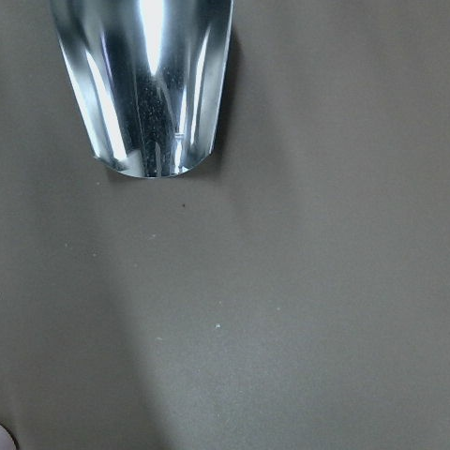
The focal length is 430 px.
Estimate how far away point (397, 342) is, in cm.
27.6
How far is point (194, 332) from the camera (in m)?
0.278
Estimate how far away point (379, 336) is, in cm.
27.6
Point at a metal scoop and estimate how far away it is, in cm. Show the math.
Position in the image: (144, 84)
Opposite edges: (72, 89), (222, 89)
Size in the image = 222 - 72 = 150 px
Physical size ≈ 8.4 cm
Depth = focal length * physical size / size in the image = 430 * 8.4 / 150 = 24.1 cm
